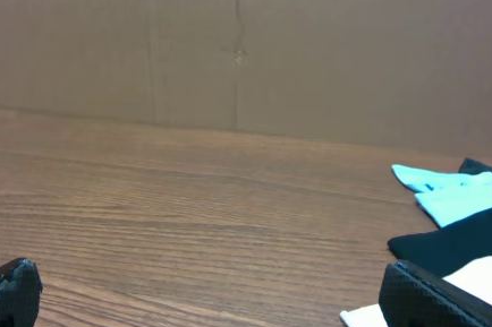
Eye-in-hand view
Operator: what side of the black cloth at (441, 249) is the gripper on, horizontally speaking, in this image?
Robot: Left.
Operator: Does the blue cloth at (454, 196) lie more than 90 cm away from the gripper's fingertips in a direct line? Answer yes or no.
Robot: No.
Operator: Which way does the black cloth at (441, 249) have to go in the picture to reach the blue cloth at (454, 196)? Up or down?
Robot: Up.
